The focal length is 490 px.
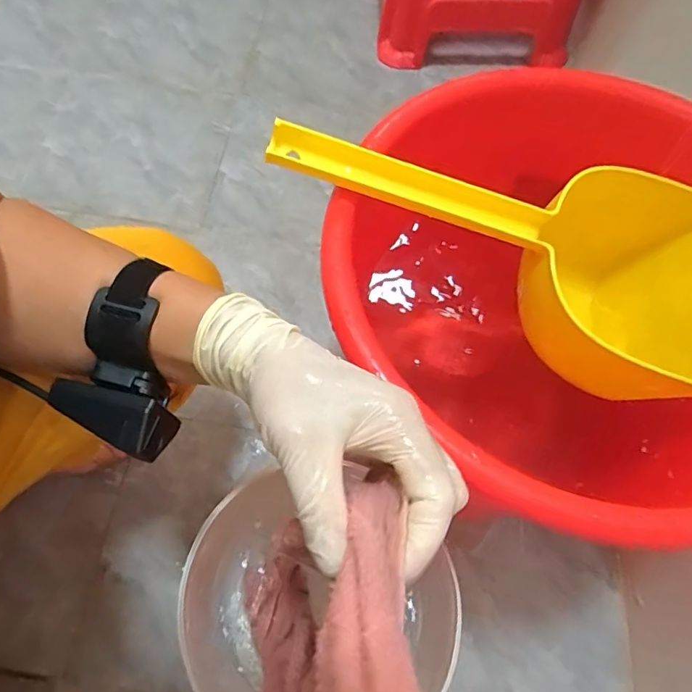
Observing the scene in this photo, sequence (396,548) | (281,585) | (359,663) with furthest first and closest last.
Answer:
(281,585) > (396,548) > (359,663)

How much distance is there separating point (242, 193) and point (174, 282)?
581 millimetres

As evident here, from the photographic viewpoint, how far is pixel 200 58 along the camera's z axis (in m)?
0.918

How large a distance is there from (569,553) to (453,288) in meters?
0.358

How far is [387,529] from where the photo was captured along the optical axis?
203mm

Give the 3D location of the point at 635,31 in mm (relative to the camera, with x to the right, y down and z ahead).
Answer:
(725, -792, 1300)

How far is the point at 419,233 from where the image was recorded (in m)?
0.495

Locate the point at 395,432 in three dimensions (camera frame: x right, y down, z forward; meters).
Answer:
(0.020, 0.037, 0.210)

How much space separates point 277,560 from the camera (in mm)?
494

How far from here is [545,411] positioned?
0.574 m

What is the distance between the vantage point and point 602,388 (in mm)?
451

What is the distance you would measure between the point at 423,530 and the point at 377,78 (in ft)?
3.009

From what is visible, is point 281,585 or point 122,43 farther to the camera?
point 122,43

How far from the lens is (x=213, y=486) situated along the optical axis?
1.955 ft

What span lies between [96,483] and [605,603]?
0.617m

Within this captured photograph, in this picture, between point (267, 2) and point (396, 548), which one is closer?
point (396, 548)

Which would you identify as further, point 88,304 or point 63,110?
point 63,110

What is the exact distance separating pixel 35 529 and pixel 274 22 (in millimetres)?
984

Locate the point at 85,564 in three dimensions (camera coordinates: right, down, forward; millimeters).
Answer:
(-304, 254, 548)

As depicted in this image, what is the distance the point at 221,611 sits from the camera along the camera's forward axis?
47.1 centimetres

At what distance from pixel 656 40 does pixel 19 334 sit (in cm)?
158.4

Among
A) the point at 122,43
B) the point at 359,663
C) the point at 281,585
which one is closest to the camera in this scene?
the point at 359,663

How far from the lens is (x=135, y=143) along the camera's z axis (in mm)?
822
